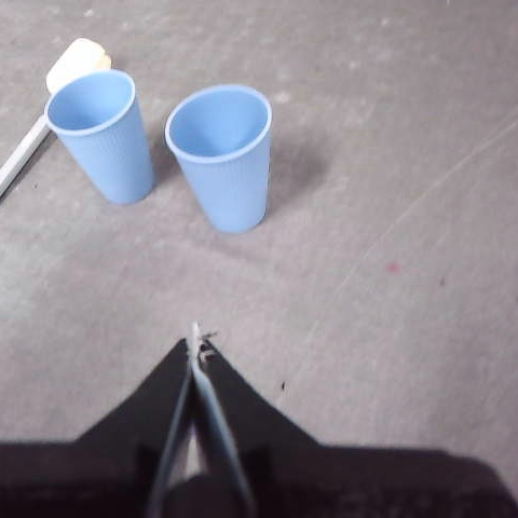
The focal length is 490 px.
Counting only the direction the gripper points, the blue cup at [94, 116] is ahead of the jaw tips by 14 inches.
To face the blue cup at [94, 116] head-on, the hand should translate 4 inches left and 1 inch up.
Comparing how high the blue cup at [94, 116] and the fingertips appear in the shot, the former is higher.
